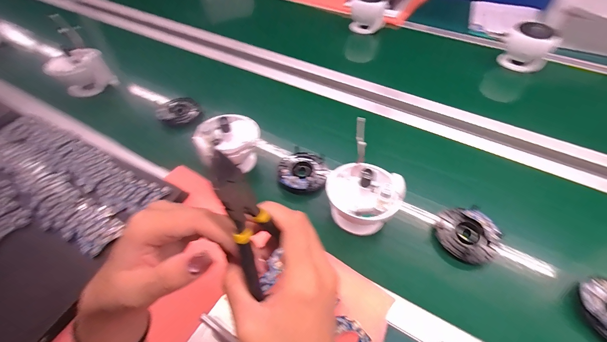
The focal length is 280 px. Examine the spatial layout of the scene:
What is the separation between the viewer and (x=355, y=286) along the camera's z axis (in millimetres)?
433

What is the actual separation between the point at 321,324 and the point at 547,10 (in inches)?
53.97

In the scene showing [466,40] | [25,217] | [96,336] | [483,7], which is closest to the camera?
[96,336]

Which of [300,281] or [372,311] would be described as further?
[372,311]

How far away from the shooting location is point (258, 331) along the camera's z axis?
0.578ft

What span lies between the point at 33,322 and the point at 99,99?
653 mm

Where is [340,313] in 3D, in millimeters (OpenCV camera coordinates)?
(53, 203, 399)

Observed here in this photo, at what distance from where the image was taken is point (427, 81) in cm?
104.1

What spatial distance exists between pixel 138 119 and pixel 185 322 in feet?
2.95

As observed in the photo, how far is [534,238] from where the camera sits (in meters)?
0.89

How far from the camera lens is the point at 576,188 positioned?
79.6 cm

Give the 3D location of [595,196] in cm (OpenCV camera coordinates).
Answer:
(79.6, 7.0, 76.0)

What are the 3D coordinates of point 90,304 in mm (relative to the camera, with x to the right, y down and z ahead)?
(-156, 98, 204)

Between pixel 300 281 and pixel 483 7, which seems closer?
pixel 300 281

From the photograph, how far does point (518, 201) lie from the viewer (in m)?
0.92

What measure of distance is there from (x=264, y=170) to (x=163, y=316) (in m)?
0.32

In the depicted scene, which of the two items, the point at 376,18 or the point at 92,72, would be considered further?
the point at 376,18

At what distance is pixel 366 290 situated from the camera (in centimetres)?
43.2

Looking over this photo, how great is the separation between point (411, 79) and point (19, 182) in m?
1.16

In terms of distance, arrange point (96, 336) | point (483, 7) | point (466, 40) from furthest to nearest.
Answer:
point (483, 7) → point (466, 40) → point (96, 336)

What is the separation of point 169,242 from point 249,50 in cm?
88.0

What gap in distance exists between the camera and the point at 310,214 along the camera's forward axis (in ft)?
1.84

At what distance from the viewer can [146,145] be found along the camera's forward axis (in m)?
1.25
